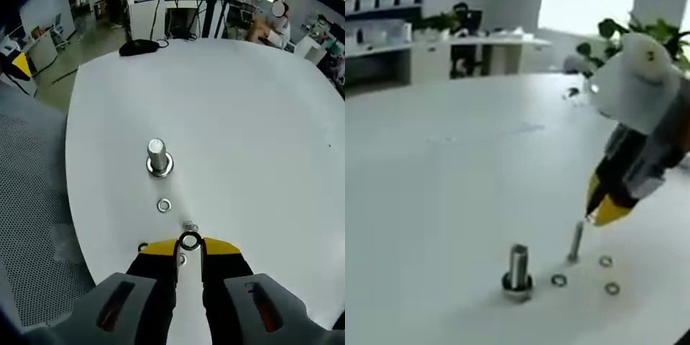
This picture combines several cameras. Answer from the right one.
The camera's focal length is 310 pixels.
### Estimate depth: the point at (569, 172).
The distance from the camera to the point at (569, 172) is 59.5 centimetres.

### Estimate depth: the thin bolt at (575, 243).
The distance from the camera to the thin bolt at (575, 243) is 37.2 centimetres.

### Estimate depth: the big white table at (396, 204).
The distance from the camera to the big white table at (396, 204) is 47.2 centimetres.

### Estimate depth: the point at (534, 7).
The distance from the camera to the point at (534, 7) is 400.7 centimetres.

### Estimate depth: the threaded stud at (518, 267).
The distance from the camera to the threaded stud at (518, 267) is 31.0 centimetres.

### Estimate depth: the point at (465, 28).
The distance from the camera to the point at (465, 28) is 351.4 centimetres.

